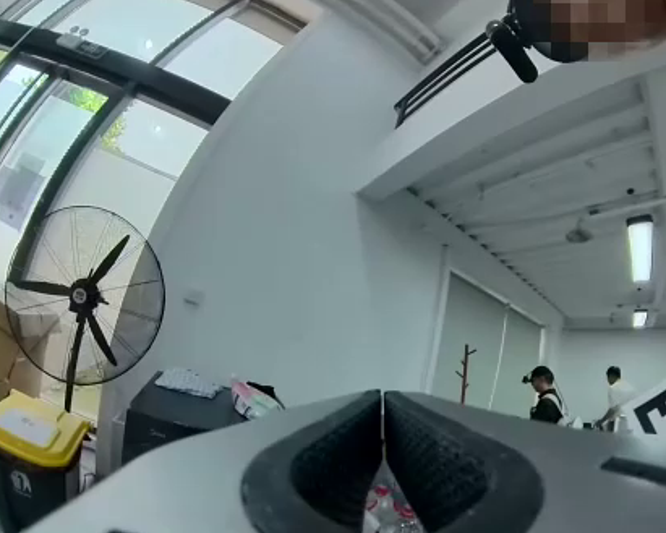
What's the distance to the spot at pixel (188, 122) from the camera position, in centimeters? 209.7 cm
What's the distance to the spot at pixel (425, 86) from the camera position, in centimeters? 221.1 cm
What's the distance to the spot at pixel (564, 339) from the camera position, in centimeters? 422.9 cm
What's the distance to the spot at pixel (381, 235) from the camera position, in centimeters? 234.6 cm
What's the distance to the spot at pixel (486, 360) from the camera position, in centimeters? 302.5 cm
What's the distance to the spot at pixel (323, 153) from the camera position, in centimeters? 217.8 cm
